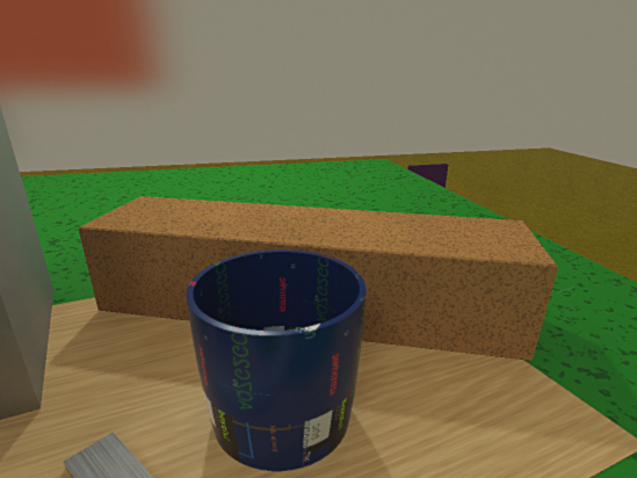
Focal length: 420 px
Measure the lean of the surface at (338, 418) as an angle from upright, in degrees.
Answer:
5 degrees
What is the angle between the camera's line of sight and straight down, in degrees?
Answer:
68 degrees
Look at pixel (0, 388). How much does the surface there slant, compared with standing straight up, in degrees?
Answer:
0 degrees
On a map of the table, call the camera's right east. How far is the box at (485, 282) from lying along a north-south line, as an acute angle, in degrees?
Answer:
80 degrees
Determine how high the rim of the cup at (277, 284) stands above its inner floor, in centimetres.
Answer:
5.7 centimeters
